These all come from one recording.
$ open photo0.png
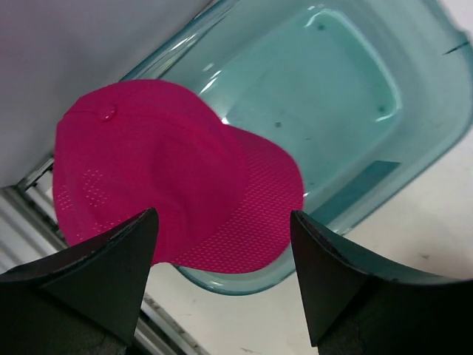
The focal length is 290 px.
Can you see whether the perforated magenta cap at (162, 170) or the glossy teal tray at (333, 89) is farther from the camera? glossy teal tray
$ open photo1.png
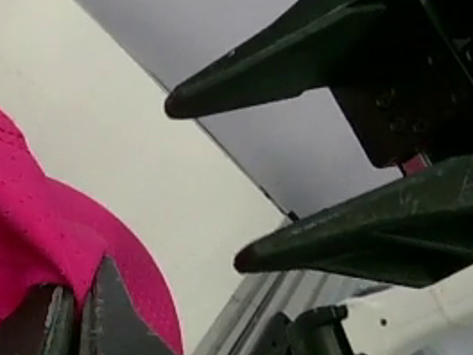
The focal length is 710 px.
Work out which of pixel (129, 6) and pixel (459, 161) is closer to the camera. pixel (459, 161)
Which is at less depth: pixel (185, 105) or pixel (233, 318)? pixel (185, 105)
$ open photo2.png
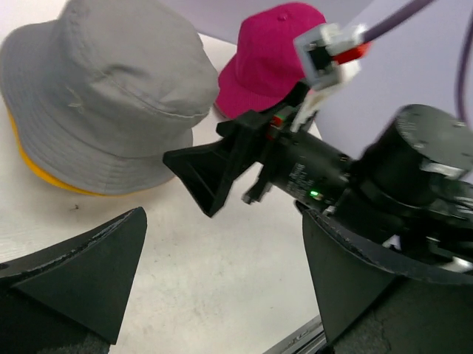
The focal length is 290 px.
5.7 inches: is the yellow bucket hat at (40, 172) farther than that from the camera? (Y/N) Y
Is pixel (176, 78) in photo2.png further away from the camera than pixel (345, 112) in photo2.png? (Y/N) N
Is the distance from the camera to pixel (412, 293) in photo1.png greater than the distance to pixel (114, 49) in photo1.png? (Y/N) N
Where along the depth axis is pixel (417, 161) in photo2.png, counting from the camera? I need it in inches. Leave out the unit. 6.7
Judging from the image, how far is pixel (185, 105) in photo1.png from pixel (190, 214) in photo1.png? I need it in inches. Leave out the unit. 24.3
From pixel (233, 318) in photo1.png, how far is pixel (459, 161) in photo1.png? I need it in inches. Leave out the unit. 24.4
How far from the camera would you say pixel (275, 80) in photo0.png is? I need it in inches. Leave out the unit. 14.1
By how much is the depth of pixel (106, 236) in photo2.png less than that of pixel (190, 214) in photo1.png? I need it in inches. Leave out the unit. 29.0
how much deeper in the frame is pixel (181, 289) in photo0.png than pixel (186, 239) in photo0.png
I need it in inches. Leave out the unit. 4.0
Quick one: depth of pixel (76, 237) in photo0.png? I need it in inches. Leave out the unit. 9.5
